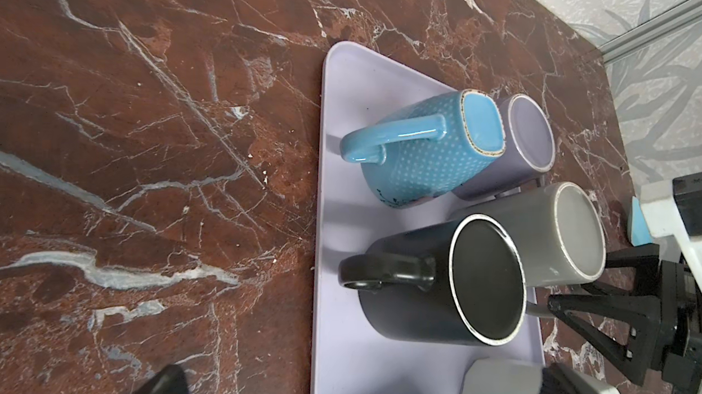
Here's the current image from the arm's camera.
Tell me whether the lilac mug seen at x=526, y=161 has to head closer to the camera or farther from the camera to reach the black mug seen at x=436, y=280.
closer
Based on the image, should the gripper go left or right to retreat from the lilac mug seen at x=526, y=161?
left
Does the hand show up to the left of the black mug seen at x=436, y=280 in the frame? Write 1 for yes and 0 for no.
1
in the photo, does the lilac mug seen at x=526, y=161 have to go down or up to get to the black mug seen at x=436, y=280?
down
